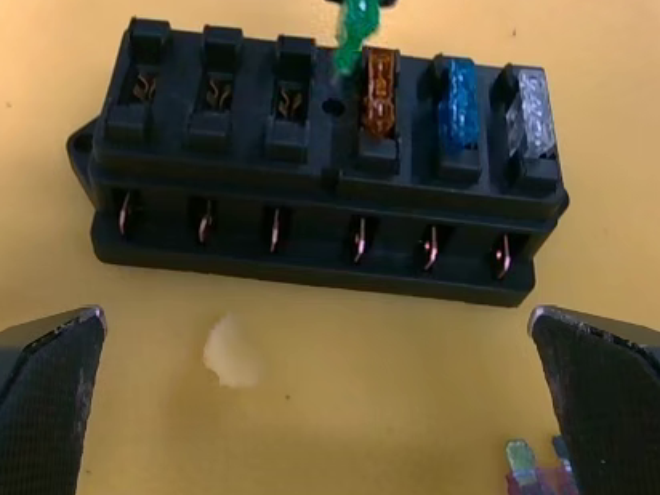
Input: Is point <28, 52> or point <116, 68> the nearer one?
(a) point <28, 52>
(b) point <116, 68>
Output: b
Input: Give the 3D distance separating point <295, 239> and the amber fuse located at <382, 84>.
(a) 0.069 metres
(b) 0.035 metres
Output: b
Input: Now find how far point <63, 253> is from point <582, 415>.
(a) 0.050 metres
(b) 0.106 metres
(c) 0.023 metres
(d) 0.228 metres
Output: b
